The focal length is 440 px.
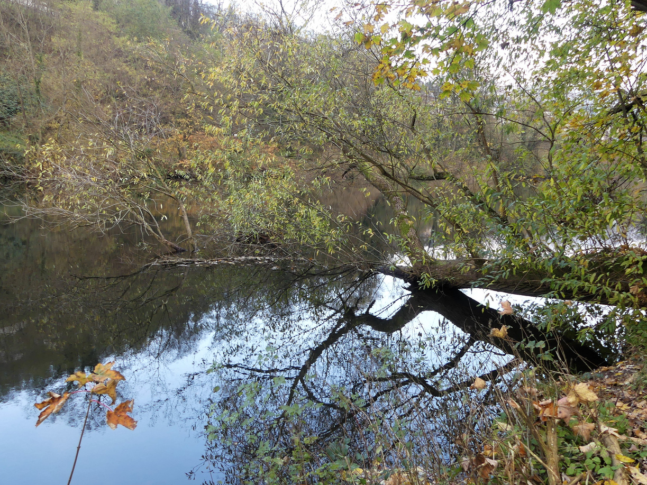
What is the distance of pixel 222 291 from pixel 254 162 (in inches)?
121

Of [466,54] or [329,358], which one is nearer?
[466,54]

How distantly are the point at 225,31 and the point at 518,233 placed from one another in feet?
22.7

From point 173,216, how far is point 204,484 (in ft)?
54.0

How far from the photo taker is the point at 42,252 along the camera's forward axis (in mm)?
12676

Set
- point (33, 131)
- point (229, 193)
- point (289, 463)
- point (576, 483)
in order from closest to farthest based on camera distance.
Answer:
point (576, 483)
point (289, 463)
point (229, 193)
point (33, 131)

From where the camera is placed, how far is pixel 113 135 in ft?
34.7

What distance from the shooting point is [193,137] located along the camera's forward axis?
51.4ft

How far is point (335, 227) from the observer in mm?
10246

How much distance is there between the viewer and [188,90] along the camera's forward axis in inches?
439

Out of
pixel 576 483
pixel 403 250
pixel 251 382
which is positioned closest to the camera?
pixel 576 483

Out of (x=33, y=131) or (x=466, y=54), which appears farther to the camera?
(x=33, y=131)

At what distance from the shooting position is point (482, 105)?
6430mm

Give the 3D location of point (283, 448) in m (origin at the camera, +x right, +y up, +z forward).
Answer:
(-0.37, -1.92, 4.10)

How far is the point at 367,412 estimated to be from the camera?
14.9 feet

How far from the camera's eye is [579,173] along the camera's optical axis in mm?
4632

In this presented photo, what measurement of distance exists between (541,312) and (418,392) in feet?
6.88

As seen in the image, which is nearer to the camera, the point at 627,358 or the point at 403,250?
the point at 627,358

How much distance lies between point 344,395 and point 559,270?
3353mm

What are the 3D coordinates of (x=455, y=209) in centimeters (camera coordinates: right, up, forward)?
(194, 49, 647)

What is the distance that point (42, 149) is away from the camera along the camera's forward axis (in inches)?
426

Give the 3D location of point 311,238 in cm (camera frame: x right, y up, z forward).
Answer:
(-30, 10, 1089)

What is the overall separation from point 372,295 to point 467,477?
272 inches
